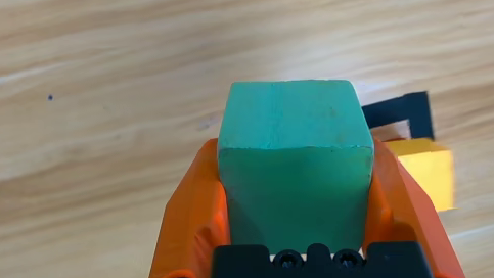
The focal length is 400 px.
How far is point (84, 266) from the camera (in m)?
0.337
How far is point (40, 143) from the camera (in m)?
0.317
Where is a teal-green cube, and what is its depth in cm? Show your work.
Location: (295, 153)
Opposite edges: (219, 168), (372, 165)
Span in the image = √((372 - 219)² + (168 - 165)²) = 153 px
True span ≈ 4.4 cm
Distance from the camera = focal length × true span / span in the image = 400 × 4.4 / 153 = 11.5 cm
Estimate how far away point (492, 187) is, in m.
0.342
